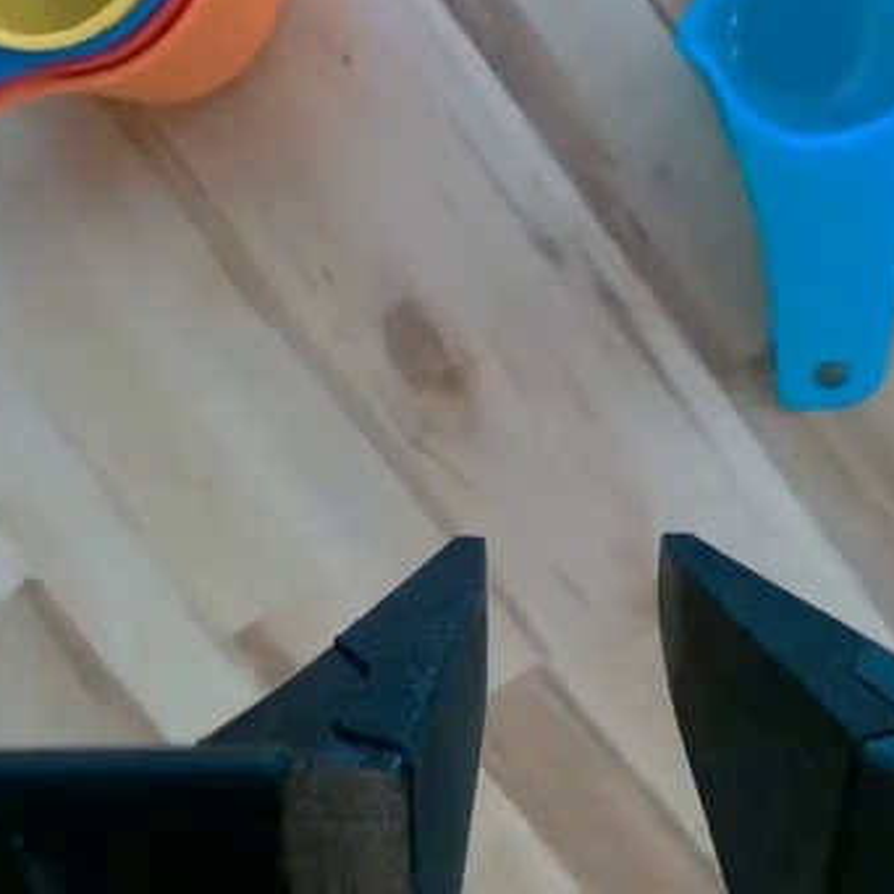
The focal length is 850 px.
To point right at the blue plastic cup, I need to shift 0.069 m right and 0.074 m up.
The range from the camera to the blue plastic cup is 0.214 m.
